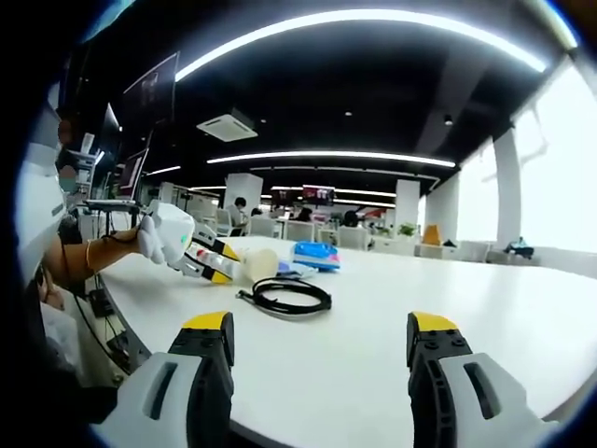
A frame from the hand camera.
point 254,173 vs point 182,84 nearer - point 182,84
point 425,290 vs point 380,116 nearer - point 425,290
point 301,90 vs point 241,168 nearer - point 301,90
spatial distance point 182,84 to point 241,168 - 3.0 meters
